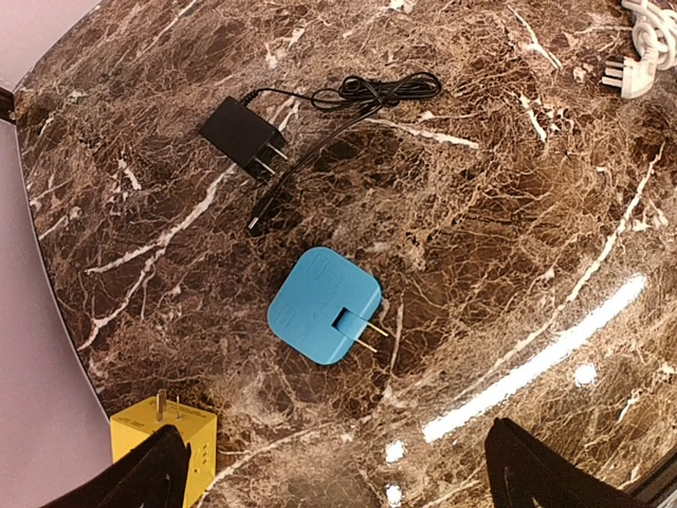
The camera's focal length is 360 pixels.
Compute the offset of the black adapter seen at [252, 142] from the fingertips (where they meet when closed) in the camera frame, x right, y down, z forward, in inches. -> (-2.1, -5.0, 5.2)
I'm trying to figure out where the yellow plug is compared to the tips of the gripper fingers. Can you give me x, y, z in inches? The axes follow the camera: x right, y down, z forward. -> (-5.1, 2.2, 4.4)
